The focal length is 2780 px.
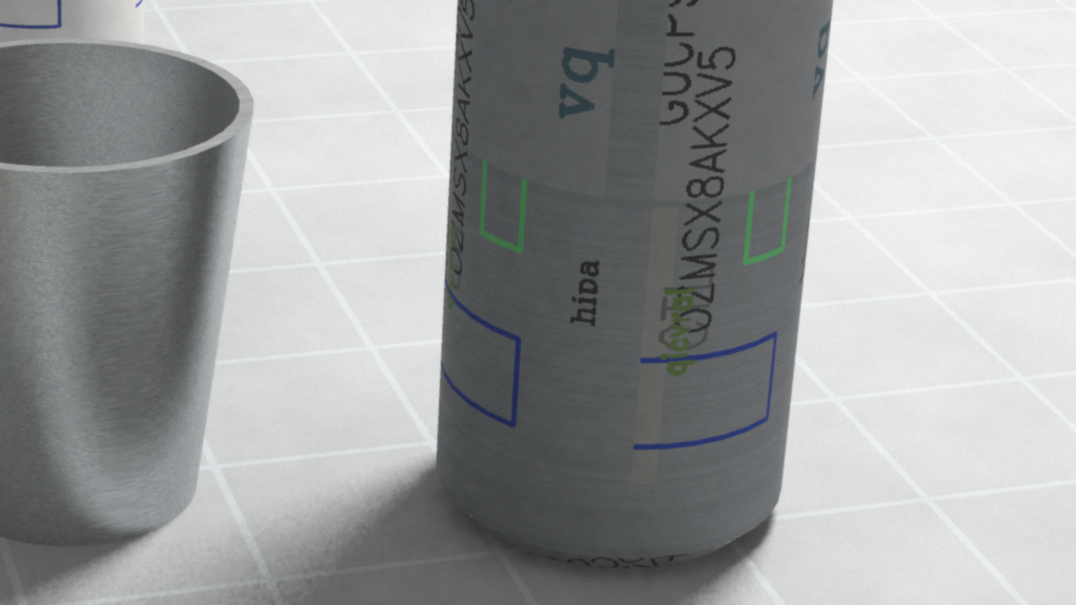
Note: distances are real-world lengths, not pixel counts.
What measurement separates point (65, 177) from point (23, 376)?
49mm

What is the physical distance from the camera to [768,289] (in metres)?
0.58

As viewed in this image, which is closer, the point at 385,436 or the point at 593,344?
the point at 593,344

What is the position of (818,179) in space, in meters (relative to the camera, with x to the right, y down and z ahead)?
(0.082, -0.036, 0.811)

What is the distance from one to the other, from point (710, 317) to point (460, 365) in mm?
59

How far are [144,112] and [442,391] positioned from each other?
0.299ft

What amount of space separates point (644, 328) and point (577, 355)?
0.050 feet

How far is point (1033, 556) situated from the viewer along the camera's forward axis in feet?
2.02

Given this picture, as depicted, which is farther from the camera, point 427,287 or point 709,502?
point 427,287

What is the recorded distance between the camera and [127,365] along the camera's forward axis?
0.58 metres

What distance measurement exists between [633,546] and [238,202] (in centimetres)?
11.2

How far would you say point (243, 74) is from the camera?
863 mm

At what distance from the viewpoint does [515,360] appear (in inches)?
22.95

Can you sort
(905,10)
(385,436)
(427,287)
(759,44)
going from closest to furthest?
1. (759,44)
2. (385,436)
3. (427,287)
4. (905,10)

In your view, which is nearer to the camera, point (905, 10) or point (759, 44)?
point (759, 44)

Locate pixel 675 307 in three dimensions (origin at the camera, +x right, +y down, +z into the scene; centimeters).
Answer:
(2.8, 0.1, 57.1)

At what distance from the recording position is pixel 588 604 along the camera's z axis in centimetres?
58.8

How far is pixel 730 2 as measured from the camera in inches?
21.45

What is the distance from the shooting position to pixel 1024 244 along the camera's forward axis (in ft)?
2.55

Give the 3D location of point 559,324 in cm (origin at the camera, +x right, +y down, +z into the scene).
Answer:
(0.4, 0.5, 57.4)

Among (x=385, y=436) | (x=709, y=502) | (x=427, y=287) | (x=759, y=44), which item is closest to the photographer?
(x=759, y=44)

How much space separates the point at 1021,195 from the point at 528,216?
280 mm

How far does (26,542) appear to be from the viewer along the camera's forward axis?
59.8cm
